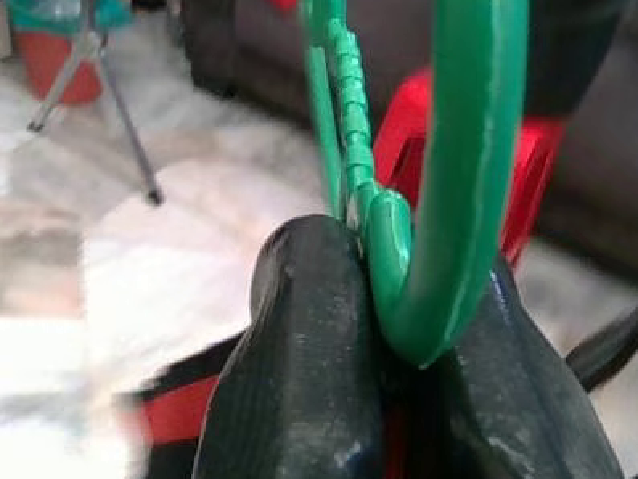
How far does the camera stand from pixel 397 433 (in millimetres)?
67

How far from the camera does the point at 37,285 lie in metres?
1.136

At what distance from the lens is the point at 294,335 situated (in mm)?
63

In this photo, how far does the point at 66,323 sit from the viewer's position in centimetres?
109.0

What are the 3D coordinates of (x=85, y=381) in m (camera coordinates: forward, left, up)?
(1.019, 0.361, -0.219)

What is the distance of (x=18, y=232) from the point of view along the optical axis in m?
1.216

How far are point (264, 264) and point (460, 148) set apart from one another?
0.120ft

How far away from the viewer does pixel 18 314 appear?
1082 millimetres

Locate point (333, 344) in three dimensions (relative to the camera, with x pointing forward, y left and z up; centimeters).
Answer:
(6.2, -0.1, -1.0)

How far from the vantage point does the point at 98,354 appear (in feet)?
3.478

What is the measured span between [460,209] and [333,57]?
71 millimetres

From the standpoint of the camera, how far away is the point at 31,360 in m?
1.025

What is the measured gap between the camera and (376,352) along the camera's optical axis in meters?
0.066

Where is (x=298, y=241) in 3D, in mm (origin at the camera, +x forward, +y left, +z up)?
(75, 2, 0)

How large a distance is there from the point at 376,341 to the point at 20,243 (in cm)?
125.9
